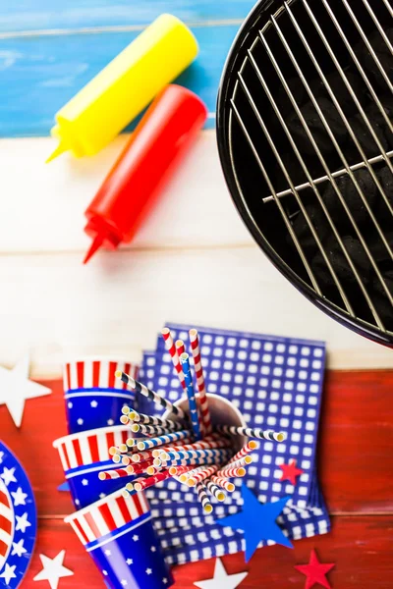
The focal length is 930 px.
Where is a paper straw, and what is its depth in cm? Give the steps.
Position in the image: (200, 382)
Edge pixels: (193, 329), (208, 433)
Span in pixels = √((208 - 193)² + (433 - 329)²) = 105 px
Physical span ≈ 9.3 cm
Depth = focal length × physical span / span in pixels = 930 × 9.3 / 105 = 82.4 cm
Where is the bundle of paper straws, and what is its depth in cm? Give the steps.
Position in the image: (183, 437)
Edge pixels: (163, 331), (218, 500)
Span in pixels = √((218 - 163)² + (500 - 331)²) = 178 px
Physical span ≈ 15.0 cm
Depth = focal length × physical span / span in pixels = 930 × 15.0 / 178 = 78.4 cm
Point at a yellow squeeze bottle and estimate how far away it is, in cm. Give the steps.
Position in the image: (125, 87)
Edge pixels: (46, 160), (186, 26)
Span in pixels = √((186 - 46)² + (160 - 26)²) = 194 px
Physical span ≈ 19.1 cm
Depth = focal length × physical span / span in pixels = 930 × 19.1 / 194 = 91.6 cm
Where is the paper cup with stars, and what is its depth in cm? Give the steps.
Position in the image: (123, 542)
Edge pixels: (93, 504), (157, 588)
Span in pixels = √((157 - 93)² + (588 - 504)²) = 106 px
Physical span ≈ 9.3 cm
Depth = focal length × physical span / span in pixels = 930 × 9.3 / 106 = 81.6 cm
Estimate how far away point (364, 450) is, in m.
0.879
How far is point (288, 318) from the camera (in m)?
0.907
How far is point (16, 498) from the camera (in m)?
0.876
